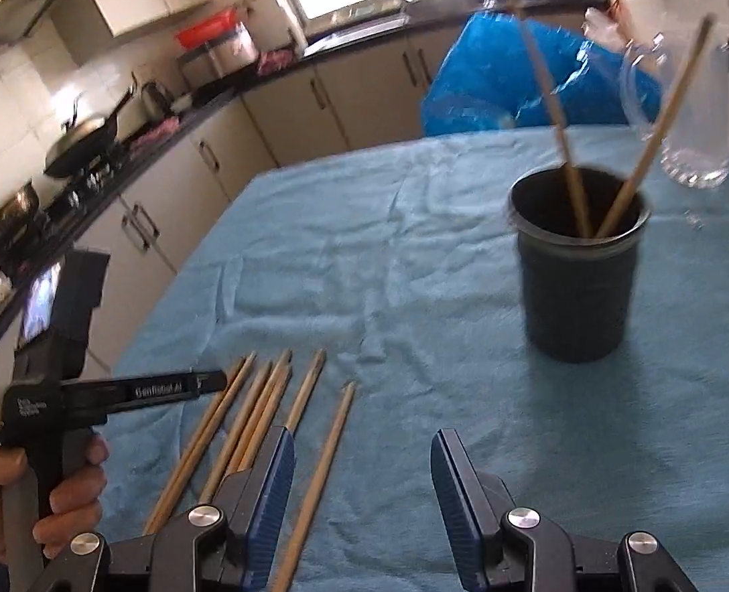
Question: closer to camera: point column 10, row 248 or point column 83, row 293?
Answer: Point column 83, row 293

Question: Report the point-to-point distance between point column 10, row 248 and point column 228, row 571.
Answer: 1310 mm

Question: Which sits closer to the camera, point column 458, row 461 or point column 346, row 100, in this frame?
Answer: Point column 458, row 461

